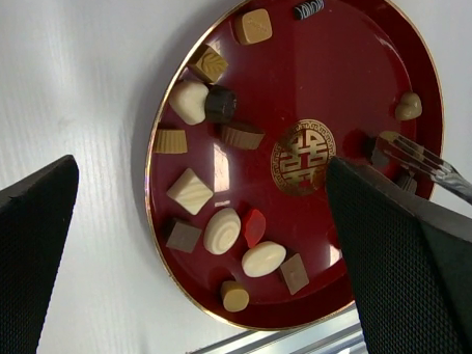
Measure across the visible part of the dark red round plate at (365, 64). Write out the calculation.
Actual size ≈ 29.2 cm
Edges: (184, 292), (395, 8)
Apparent size = sqrt((395 - 184)^2 + (292 - 8)^2) = 354 px
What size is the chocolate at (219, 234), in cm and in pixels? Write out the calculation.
Actual size ≈ 3.9 cm
Edges: (211, 252), (233, 208)
Apparent size = sqrt((233 - 211)^2 + (252 - 208)^2) = 49 px
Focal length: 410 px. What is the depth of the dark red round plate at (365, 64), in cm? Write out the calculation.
Depth = focal length * actual size / apparent size = 410 * 29.2 / 354 = 33.8 cm
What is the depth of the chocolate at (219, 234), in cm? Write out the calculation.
Depth = focal length * actual size / apparent size = 410 * 3.9 / 49 = 32.6 cm
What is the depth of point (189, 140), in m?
0.312
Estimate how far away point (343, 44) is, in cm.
35.9
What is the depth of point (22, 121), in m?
0.266
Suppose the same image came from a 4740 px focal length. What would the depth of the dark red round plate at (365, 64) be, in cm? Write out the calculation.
Depth = focal length * actual size / apparent size = 4740 * 29.2 / 354 = 391.0 cm
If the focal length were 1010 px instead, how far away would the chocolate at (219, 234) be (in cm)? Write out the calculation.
Depth = focal length * actual size / apparent size = 1010 * 3.9 / 49 = 80.4 cm
